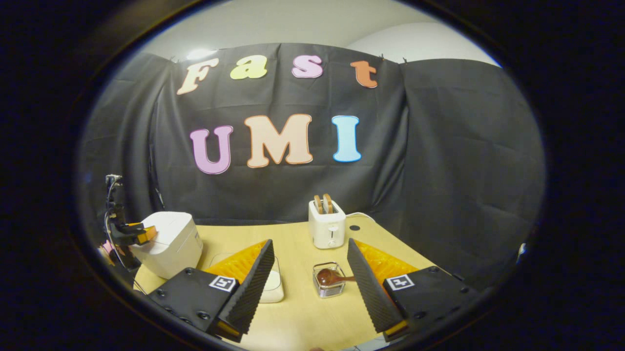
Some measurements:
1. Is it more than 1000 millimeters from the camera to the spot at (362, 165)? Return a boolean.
false
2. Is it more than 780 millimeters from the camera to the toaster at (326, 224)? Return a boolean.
false
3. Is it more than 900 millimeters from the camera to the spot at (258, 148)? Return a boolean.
false
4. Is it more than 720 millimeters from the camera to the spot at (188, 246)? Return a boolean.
false
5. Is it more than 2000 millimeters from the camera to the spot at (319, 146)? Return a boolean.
false
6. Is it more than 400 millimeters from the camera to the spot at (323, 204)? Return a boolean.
true
